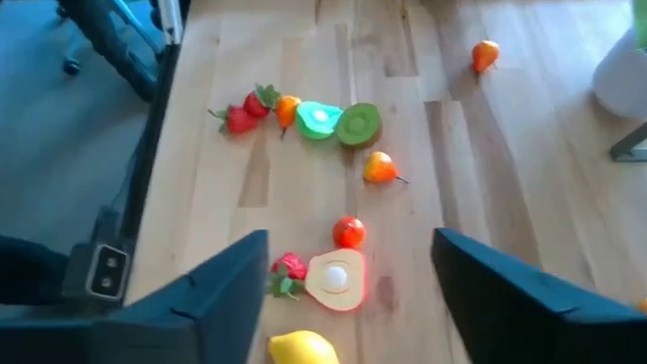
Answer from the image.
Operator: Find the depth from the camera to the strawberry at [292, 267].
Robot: 31.1cm.
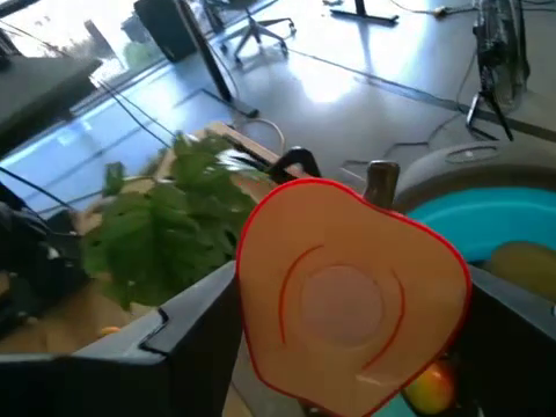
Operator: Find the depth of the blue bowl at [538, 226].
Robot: 22.3cm.
